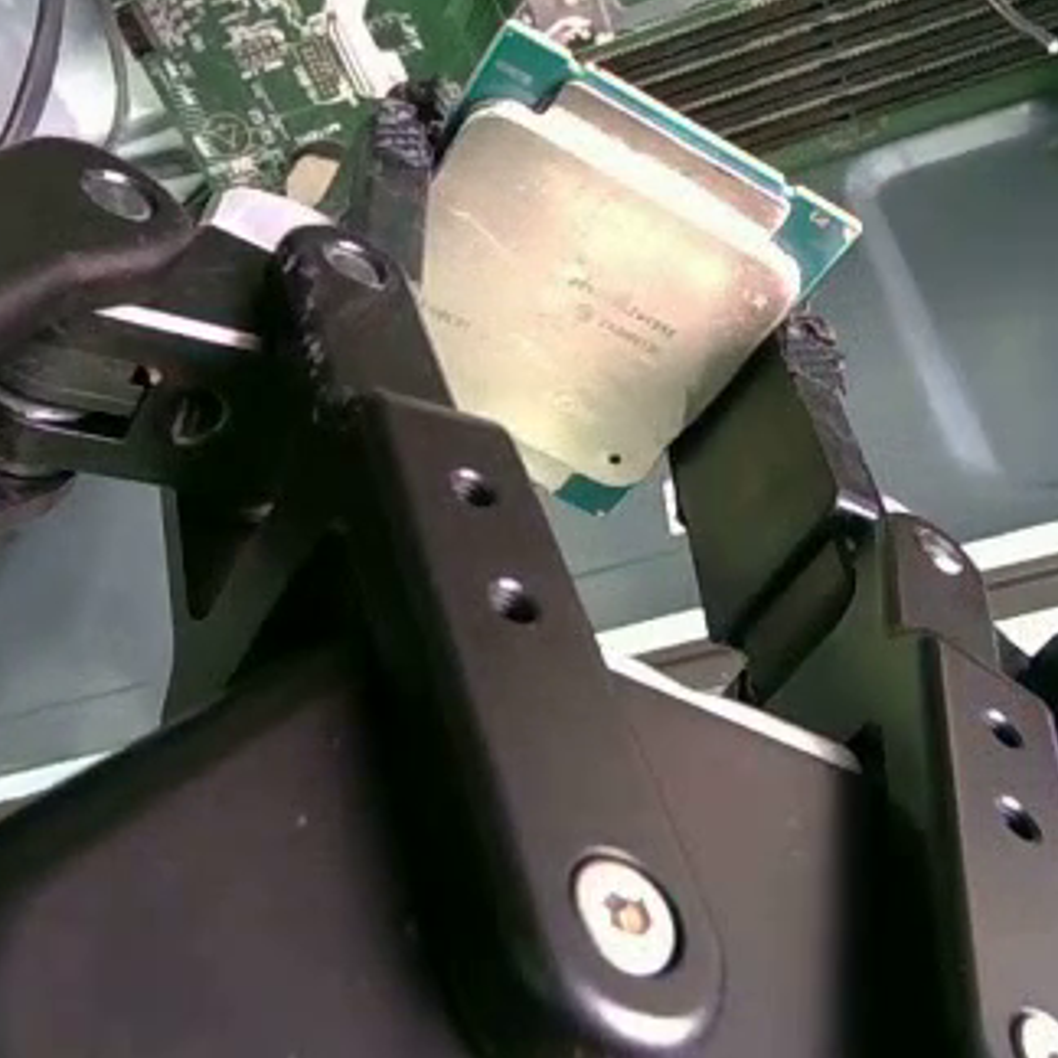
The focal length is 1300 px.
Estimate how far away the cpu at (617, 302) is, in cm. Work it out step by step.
True span ≈ 4.1 cm
Edges: (429, 188), (733, 373)
Apparent span = √((733 − 429)² + (373 − 188)²) = 356 px
Distance from the camera = focal length × true span ÷ apparent span = 1300 × 4.1 ÷ 356 = 15.0 cm
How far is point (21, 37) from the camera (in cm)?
33.5
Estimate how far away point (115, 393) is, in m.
0.106
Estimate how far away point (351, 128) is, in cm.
33.3
